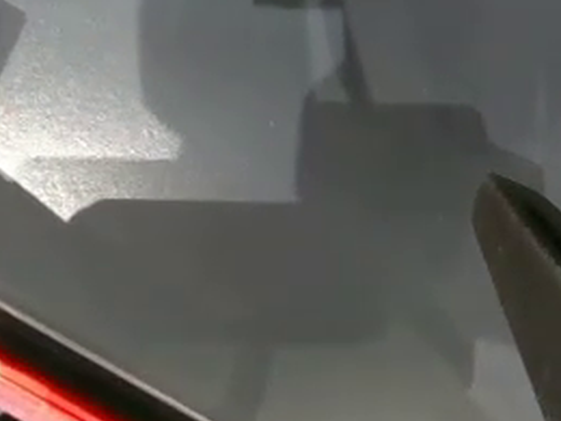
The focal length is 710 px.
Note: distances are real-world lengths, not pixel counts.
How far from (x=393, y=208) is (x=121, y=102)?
61 mm

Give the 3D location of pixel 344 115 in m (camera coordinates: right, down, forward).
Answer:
(0.012, -0.019, 0.150)

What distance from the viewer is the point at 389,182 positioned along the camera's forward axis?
15.4cm

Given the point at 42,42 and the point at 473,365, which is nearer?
the point at 42,42

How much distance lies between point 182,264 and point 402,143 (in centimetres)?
5.2

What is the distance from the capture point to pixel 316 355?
0.157 meters

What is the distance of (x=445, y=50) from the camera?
0.152 m

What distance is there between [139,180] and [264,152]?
0.087 ft

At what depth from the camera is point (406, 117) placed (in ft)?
0.500

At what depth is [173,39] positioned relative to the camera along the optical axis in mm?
141

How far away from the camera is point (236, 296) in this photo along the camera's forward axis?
0.500 feet

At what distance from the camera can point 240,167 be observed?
0.148m

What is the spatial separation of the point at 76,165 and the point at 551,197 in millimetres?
100

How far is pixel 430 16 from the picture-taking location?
15.0 centimetres

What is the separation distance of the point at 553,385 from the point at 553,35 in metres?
0.078

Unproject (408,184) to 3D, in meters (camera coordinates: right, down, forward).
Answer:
(0.026, -0.005, 0.155)

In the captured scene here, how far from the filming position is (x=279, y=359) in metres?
0.156

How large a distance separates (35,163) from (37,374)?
0.148 feet

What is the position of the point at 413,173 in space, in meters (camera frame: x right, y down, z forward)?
(0.027, -0.008, 0.155)
